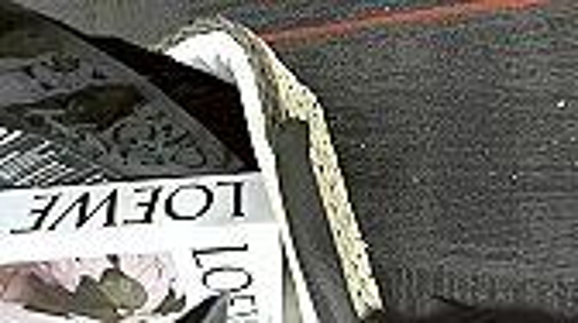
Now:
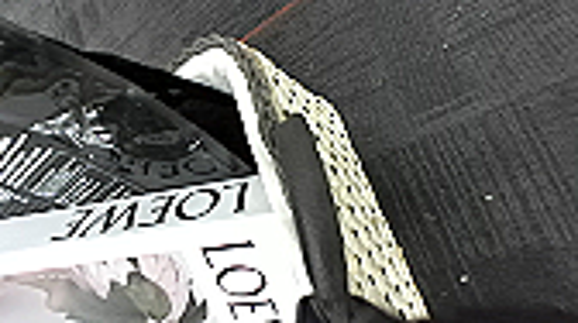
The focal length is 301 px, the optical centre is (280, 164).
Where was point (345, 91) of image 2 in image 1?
[371, 168]
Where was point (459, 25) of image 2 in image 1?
[543, 162]
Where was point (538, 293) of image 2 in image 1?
out of view
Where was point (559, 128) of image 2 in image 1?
out of view
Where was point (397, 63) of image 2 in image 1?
[448, 168]
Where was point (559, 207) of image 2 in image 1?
out of view
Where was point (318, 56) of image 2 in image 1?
[355, 108]
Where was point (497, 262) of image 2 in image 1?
out of view
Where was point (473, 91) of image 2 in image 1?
[523, 247]
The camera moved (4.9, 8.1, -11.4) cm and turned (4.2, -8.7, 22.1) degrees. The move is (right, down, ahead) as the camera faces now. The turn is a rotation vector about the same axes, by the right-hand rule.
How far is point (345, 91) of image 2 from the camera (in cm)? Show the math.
In image 1: (371, 168)
Lens distortion: small
Without the rotation = (371, 168) rotated by (-4.2, 8.7, -22.1) degrees = (421, 145)
Shift in x = 421 - 345 = 76 px
Pixels from centre = 421 - 280 = 141 px
Depth = (focal length * move right - pixels from centre * move ahead) / shift = (301 * 4.9 - 141 * (-11.4)) / 76 = (1474.9 - (-1607.4)) / 76 = 3082.3 / 76 = 40.6 cm
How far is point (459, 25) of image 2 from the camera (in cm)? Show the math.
In image 1: (543, 162)
Lens distortion: small
Without the rotation = (543, 162) rotated by (-4.2, 8.7, -22.1) degrees = (612, 62)
Shift in x = 612 - 459 = 153 px
Pixels from centre = 612 - 280 = 332 px
Depth = (focal length * move right - pixels from centre * move ahead) / shift = (301 * 4.9 - 332 * (-11.4)) / 153 = (1474.9 - (-3784.8)) / 153 = 5259.7 / 153 = 34.4 cm
